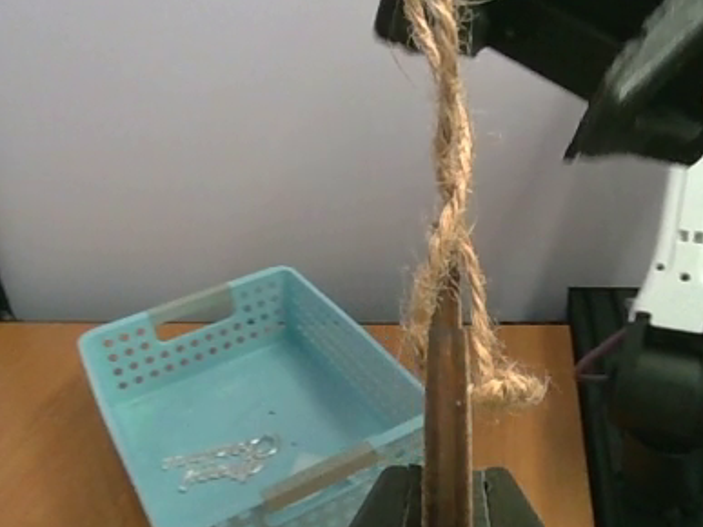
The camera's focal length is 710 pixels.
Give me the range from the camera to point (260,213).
approximately 840 mm
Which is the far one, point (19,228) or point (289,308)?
point (19,228)
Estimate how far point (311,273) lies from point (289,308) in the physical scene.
approximately 117 mm
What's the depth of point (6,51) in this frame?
approximately 813 mm
